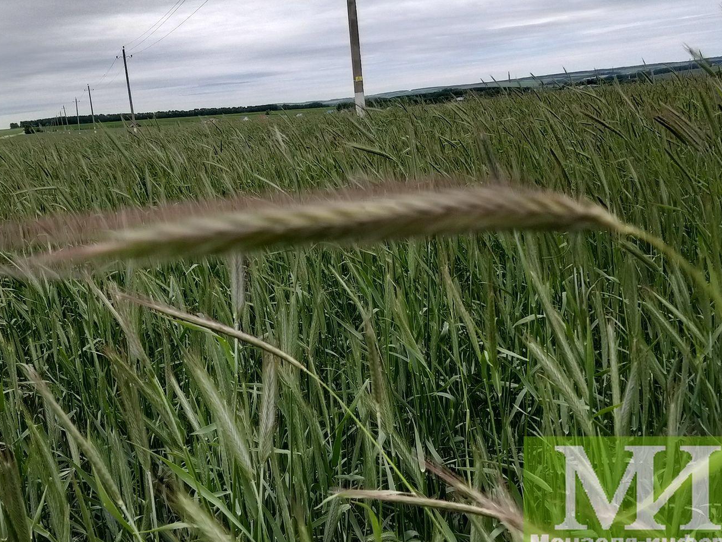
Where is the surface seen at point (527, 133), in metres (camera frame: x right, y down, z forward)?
(0.80, -0.66, 2.96)

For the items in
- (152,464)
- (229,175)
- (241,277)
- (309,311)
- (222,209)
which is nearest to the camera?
(222,209)

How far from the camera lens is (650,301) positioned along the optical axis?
4.19 ft

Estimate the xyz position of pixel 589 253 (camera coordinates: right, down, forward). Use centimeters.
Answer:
(65, -5, 175)

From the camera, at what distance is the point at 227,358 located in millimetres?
1162

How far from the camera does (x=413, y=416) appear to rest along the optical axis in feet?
4.38

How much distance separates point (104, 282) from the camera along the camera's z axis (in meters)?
1.75

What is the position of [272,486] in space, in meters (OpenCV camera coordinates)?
(-0.17, 0.42, 1.21)

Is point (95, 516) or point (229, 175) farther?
point (229, 175)

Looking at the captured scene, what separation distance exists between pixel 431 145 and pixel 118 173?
5.03ft

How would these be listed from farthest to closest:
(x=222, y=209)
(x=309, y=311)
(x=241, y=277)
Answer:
(x=309, y=311), (x=241, y=277), (x=222, y=209)

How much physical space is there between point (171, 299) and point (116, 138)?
4.83ft

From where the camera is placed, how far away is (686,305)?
3.73ft

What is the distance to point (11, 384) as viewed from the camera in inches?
56.5

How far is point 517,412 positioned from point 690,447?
448 millimetres

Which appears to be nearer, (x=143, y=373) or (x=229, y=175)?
(x=143, y=373)

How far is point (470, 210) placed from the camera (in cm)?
38

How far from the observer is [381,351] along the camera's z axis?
1.44 m

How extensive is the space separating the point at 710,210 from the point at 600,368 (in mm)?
603

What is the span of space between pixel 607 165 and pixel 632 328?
1.43 m

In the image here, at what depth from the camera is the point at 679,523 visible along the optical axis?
2.79ft

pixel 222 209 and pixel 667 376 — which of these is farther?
pixel 667 376

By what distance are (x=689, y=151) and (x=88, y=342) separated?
2247mm
